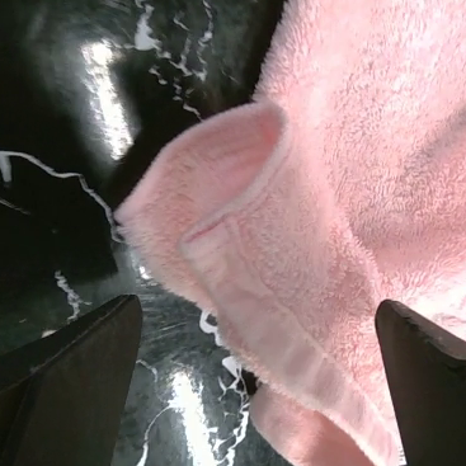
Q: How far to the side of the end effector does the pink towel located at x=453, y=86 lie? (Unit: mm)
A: Right: 72 mm
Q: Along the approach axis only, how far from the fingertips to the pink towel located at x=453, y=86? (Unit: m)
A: 0.083 m
